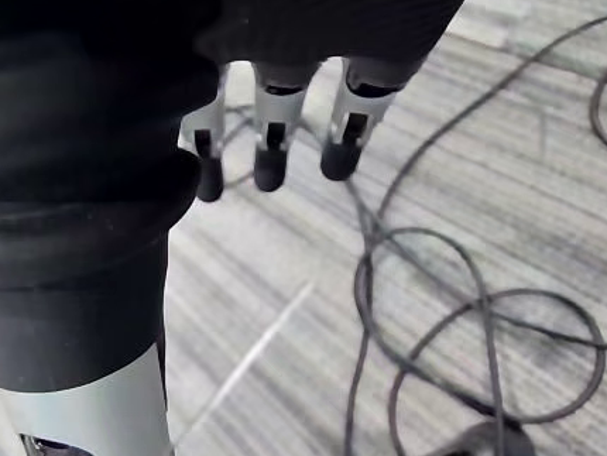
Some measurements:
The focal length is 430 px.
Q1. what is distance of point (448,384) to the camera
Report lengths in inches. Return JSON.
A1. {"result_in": 16.8}

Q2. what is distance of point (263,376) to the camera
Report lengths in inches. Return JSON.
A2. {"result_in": 19.0}

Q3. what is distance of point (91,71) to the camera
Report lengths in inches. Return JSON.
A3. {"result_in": 1.6}

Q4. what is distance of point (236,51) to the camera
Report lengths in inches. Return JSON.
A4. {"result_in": 3.1}

